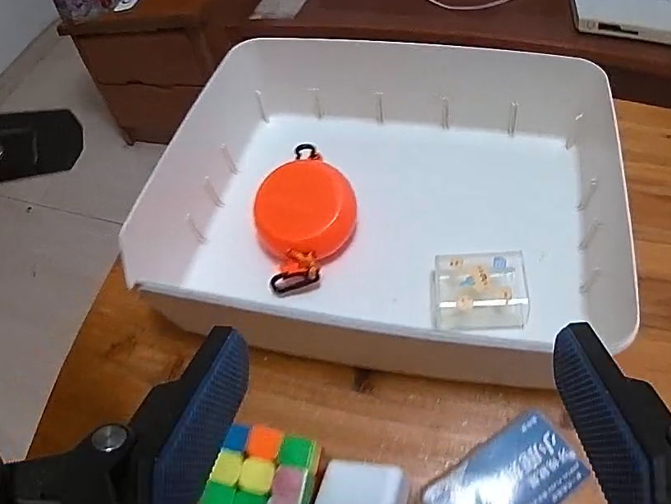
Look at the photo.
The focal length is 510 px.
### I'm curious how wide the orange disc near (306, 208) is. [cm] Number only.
7.5

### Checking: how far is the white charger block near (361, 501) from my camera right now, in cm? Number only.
22.7

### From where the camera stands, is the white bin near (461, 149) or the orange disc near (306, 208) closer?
orange disc

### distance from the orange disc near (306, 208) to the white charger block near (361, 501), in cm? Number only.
19.8

